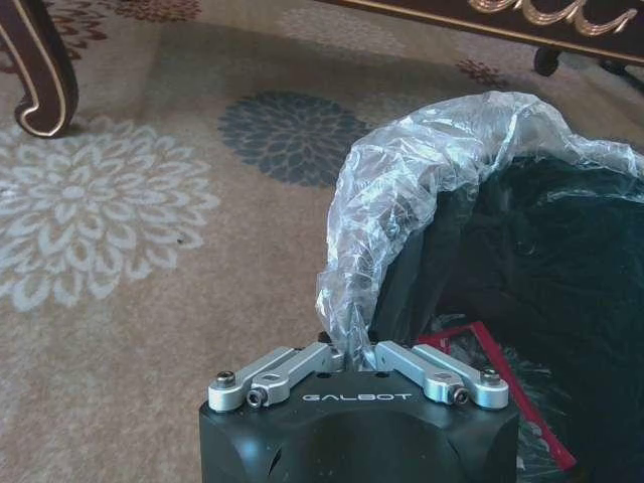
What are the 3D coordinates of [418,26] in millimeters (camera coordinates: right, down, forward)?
(383, -911, 1620)

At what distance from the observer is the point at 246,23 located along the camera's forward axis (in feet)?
4.106

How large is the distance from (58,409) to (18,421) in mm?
36

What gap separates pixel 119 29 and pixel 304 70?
0.498 metres

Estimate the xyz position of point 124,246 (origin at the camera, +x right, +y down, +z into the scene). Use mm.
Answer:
(-304, -3, 598)

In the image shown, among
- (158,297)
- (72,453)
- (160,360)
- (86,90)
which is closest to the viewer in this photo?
(72,453)

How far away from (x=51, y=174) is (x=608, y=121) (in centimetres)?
166.9

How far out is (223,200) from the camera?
709 millimetres

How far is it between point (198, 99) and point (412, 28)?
1079mm

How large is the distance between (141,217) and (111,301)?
0.161 metres

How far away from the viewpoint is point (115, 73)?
895 mm

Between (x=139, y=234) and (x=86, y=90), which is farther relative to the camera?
(x=86, y=90)

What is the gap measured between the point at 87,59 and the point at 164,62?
16.9cm

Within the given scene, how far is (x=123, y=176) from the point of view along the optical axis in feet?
2.270

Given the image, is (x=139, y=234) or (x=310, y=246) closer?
(x=139, y=234)

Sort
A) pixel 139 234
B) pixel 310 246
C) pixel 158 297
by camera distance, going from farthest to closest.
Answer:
pixel 310 246
pixel 139 234
pixel 158 297

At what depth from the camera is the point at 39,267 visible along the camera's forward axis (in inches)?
21.39

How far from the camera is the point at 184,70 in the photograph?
975 mm

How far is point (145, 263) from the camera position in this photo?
0.587 metres

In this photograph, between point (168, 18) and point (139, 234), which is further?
point (168, 18)

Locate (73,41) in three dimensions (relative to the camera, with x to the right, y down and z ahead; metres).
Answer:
(-0.607, -0.499, 0.948)

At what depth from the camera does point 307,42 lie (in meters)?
1.260

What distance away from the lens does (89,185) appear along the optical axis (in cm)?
66.0
